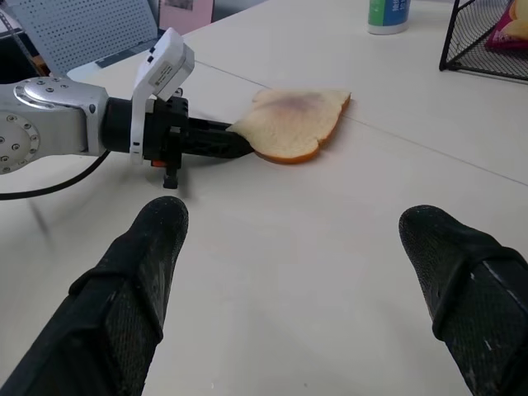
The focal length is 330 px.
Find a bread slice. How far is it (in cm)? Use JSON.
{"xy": [286, 125], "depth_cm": 33.4}
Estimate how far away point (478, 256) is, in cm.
6.8
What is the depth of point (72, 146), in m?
0.278
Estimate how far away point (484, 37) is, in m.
0.422
